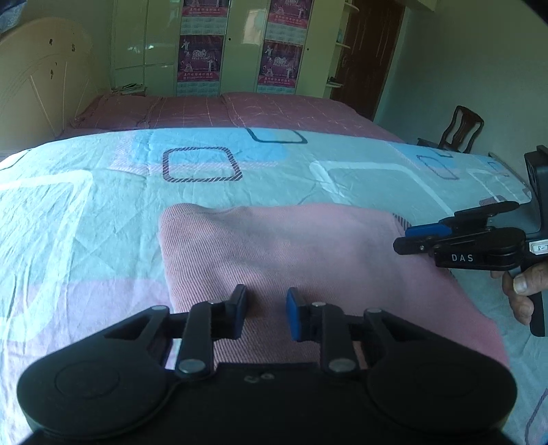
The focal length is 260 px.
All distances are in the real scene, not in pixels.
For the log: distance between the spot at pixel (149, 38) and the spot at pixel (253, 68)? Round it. 40 inches
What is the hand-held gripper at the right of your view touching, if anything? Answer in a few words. The edge of the pink garment
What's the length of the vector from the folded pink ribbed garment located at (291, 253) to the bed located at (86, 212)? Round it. 9 inches
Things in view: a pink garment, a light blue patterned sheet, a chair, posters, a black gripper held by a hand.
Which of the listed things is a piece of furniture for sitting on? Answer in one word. Chair
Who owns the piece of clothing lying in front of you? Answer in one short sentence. I can't tell who owns it from the photo.
